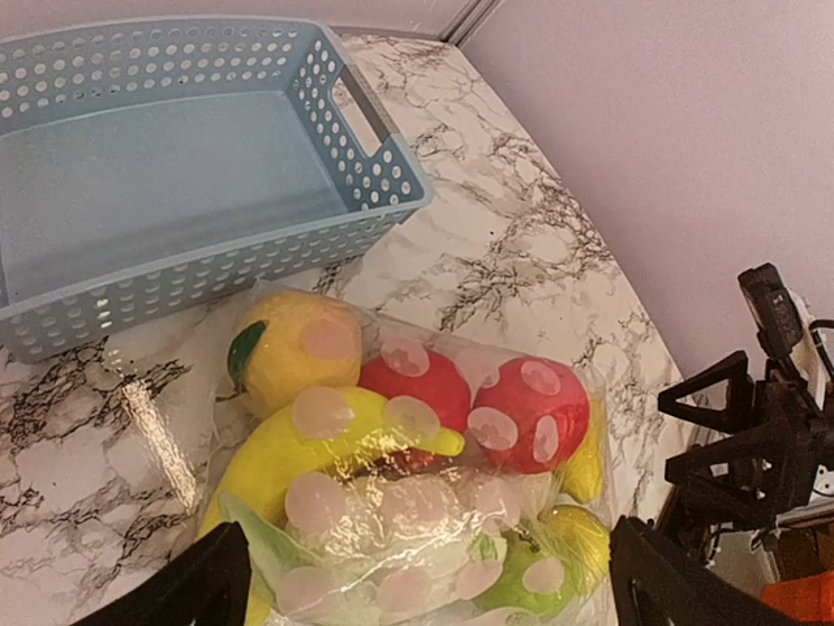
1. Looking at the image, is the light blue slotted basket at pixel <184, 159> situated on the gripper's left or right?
Left
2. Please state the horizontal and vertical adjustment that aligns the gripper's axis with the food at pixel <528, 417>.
Right 5.3 centimetres and down 4.9 centimetres
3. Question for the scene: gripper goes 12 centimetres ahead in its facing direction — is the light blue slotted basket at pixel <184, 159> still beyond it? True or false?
True
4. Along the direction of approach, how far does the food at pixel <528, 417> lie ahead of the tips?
12.0 centimetres
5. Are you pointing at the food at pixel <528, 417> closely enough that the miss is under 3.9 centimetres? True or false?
False
